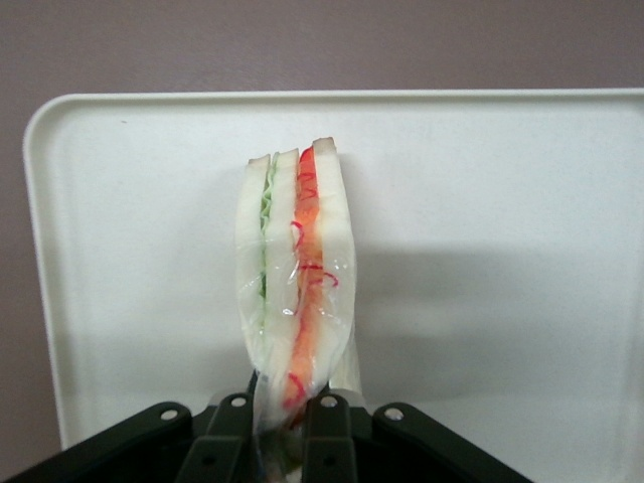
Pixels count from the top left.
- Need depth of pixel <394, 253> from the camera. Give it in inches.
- 9.4 in
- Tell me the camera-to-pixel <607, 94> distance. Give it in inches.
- 8.8 in
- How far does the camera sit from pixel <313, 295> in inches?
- 5.7 in
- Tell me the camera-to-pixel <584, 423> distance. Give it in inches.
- 10.1 in
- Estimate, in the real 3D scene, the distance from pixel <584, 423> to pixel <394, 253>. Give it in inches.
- 6.7 in
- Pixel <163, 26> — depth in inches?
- 8.8 in
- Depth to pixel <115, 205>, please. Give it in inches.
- 9.4 in
